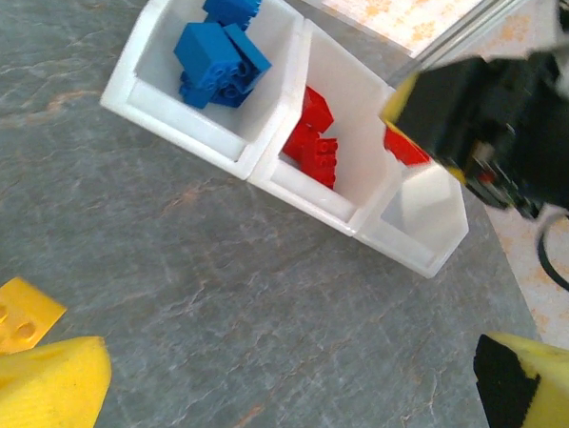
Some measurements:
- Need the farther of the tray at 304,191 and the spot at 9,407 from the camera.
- the tray at 304,191
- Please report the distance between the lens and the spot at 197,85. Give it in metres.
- 0.303 meters
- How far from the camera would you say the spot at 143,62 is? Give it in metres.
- 0.314 meters
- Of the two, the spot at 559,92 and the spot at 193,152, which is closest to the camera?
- the spot at 559,92
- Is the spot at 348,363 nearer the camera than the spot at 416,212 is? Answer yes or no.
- yes
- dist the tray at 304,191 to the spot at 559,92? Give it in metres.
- 0.190 meters
